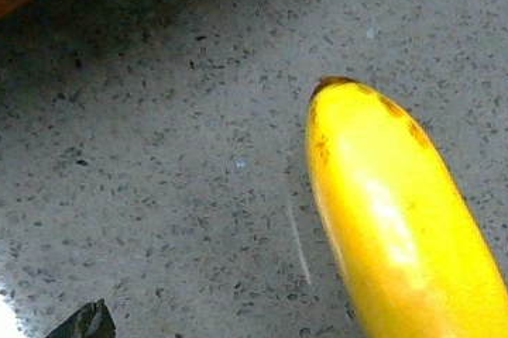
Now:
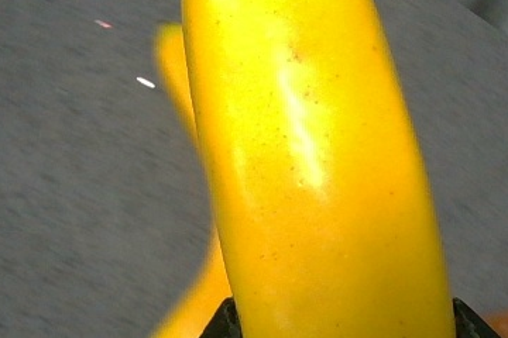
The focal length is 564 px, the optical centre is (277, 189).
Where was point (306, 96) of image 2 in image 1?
moved
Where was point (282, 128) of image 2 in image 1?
moved
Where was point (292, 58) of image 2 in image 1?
moved
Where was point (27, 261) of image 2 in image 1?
hidden
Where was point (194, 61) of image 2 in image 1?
moved
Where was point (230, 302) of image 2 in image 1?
on the gripper
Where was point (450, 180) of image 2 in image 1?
out of view
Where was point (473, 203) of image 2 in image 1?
out of view
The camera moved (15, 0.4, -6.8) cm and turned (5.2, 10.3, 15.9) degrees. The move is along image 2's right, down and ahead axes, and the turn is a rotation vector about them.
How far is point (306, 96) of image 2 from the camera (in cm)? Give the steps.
Match in image 1: it moved, so can't triangulate
Depth ≈ 8.2 cm
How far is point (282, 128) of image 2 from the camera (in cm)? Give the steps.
Match in image 1: it moved, so can't triangulate
Depth ≈ 8.1 cm
